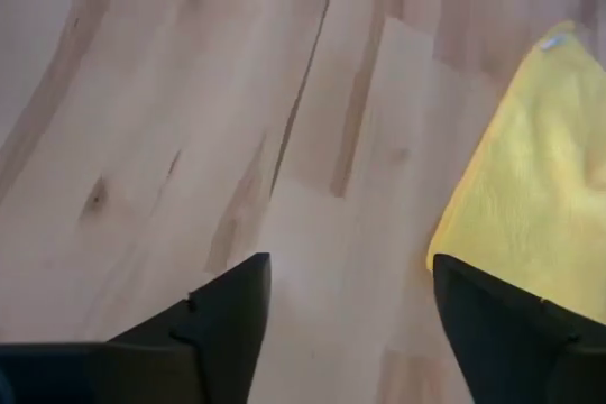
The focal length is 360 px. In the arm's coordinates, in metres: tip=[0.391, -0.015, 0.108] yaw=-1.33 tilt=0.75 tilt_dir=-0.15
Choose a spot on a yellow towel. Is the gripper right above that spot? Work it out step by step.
Yellow towel: pixel (559, 218)
Going straight down, the gripper lands at: (278, 297)
Offset right in the image ≈ 0.216 m
Offset up in the image ≈ 0.063 m
Image right, in the arm's axes = (cos(yaw), sin(yaw)) = (cos(-1.33), sin(-1.33)) = (0.238, -0.971)
Image up, in the arm's axes = (-sin(yaw), cos(yaw)) = (0.971, 0.238)
Move = offset right · image right + offset up · image up = 0.216 · (0.238, -0.971) + 0.063 · (0.971, 0.238) = (0.113, -0.195) m
New position = tip + move = (0.391, -0.015) + (0.113, -0.195) = (0.504, -0.210) m
Length of the move = √(0.113² + (-0.195)²) = 0.225 m
Lined up (within 0.02 m)? 0.225 ≥ 0.02, so no
